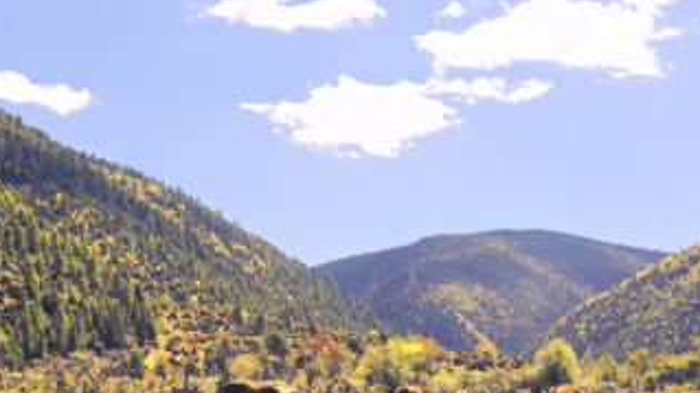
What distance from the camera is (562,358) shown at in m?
74.6

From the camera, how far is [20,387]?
56138 millimetres

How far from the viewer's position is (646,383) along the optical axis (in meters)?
85.9

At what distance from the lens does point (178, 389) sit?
60394 millimetres

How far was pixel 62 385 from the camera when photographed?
57.1 m

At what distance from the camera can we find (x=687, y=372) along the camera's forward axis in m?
73.2
